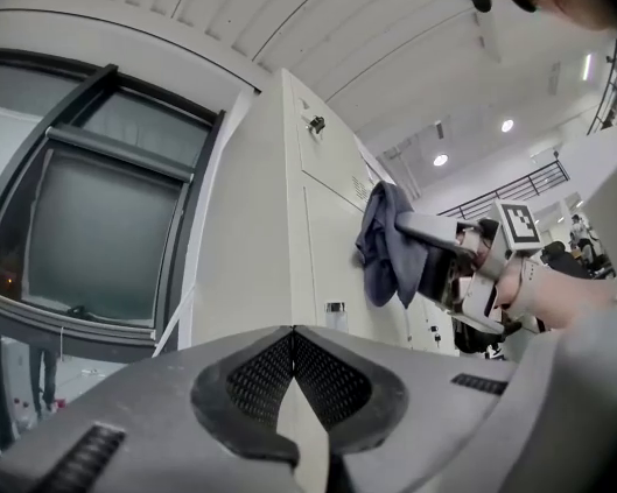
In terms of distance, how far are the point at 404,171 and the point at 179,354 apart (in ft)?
21.406

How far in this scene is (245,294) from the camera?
0.221m

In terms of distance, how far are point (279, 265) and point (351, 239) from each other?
0.147m

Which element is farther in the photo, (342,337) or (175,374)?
(342,337)

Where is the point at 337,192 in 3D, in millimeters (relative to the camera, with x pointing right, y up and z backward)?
(53, 96, -306)

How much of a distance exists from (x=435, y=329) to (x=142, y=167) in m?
1.478

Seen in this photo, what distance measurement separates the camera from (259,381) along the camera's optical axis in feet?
0.246

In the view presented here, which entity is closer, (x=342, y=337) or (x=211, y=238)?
(x=342, y=337)

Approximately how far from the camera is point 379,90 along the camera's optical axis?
1250 mm

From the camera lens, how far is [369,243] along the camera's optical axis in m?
0.274

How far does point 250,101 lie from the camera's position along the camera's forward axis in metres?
0.941

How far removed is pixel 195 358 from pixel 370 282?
248 mm

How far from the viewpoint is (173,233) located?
26.23 inches

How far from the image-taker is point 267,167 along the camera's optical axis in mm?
257

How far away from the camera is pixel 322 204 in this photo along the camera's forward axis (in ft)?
0.831

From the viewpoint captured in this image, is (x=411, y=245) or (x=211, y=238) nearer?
(x=411, y=245)

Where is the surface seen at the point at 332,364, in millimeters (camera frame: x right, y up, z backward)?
(13, -57, -77)

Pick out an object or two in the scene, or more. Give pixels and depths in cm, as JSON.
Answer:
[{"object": "cloth", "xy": [381, 244], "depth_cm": 24.8}]
